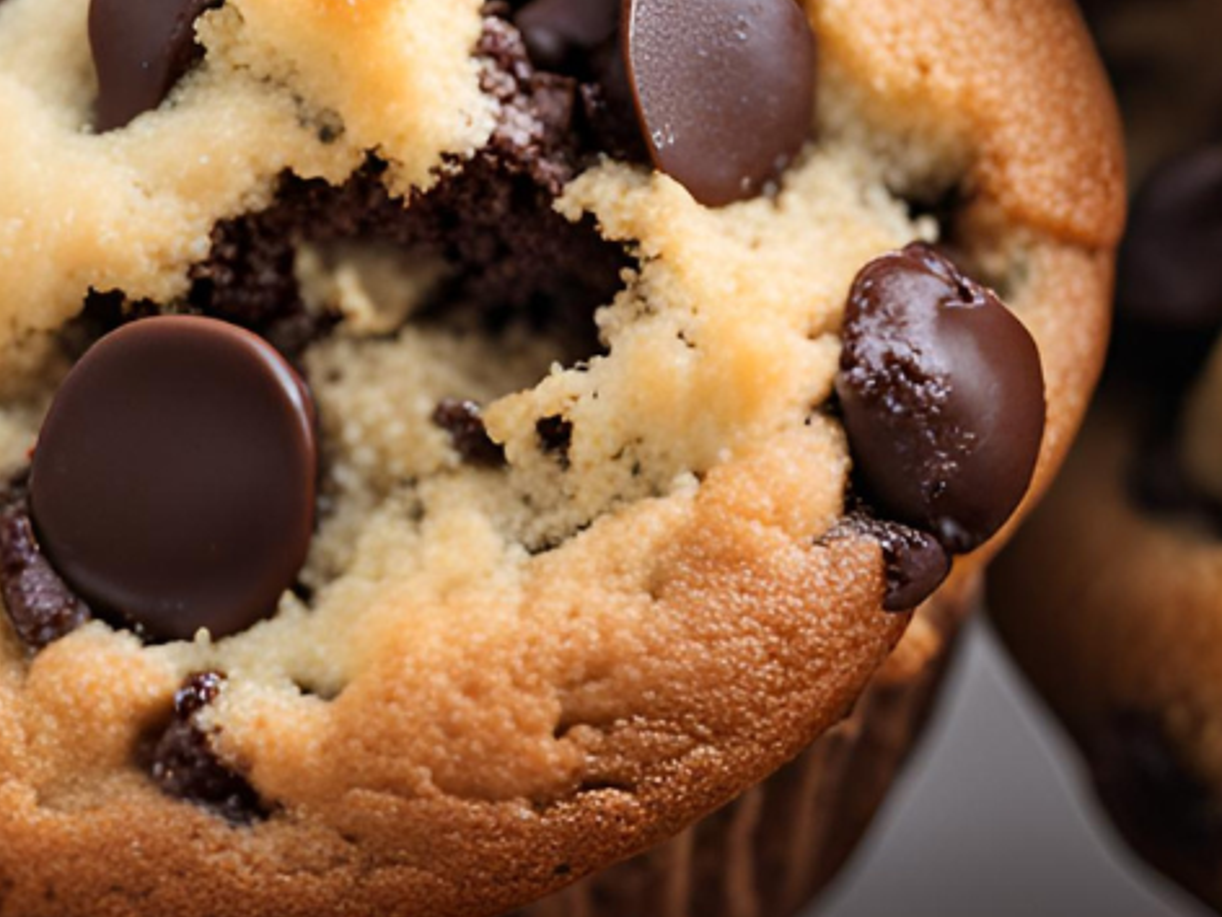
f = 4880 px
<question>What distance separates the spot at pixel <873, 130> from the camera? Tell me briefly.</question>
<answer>Estimated at 0.240 m.</answer>
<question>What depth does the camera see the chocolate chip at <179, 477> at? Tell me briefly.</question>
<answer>I'd say 0.227 m.</answer>
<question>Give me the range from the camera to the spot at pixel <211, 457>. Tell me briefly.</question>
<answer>It's 0.227 m away.</answer>
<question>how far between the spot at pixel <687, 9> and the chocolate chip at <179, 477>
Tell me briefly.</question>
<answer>About 0.033 m, straight-line.</answer>
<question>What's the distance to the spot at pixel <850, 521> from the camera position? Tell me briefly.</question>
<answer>Estimated at 0.229 m.</answer>
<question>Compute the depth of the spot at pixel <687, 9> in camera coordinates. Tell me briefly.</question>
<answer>I'd estimate 0.232 m.</answer>
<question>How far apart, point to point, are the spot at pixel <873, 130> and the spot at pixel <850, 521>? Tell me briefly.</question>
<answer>Close to 0.022 m.</answer>
